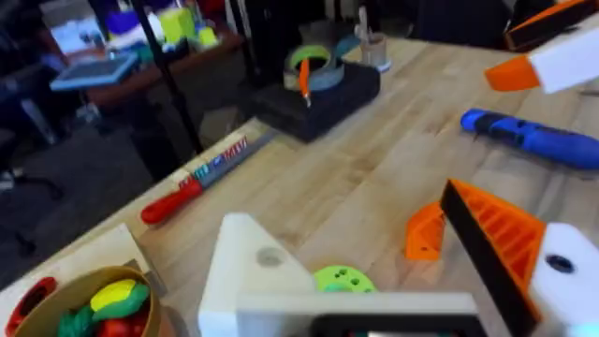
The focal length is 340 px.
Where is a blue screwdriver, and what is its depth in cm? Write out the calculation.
Position in the image: (560, 145)
Edge pixels: (527, 151), (535, 123)
Apparent size = √((535 − 527)² + (151 − 123)²) = 29 px
Physical size ≈ 4.4 cm
Distance = focal length × physical size / apparent size = 340 × 4.4 / 29 = 51.6 cm
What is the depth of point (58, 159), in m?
2.433
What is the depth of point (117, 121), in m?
2.669
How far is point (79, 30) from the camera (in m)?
1.696
